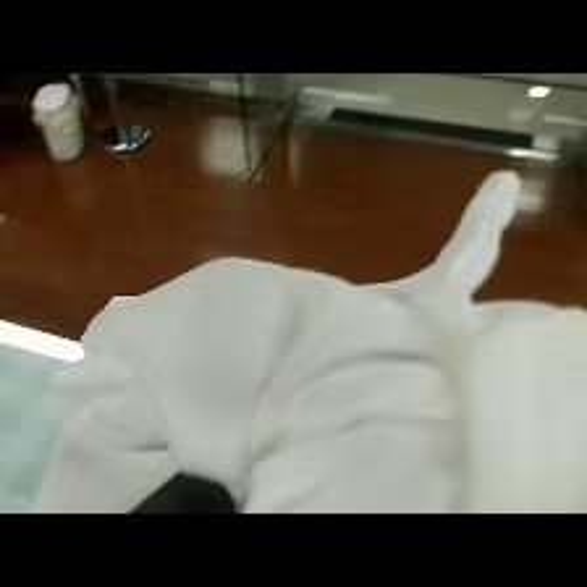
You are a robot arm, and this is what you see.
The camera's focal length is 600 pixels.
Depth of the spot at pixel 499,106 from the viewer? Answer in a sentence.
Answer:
Its depth is about 34.9 inches.
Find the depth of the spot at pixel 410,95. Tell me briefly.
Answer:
Maybe 36.2 inches.
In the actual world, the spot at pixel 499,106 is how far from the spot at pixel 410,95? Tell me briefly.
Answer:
About 5.1 inches apart.
